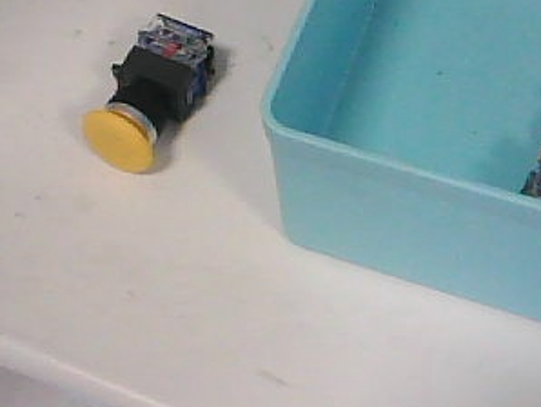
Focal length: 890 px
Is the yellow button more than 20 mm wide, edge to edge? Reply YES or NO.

YES.

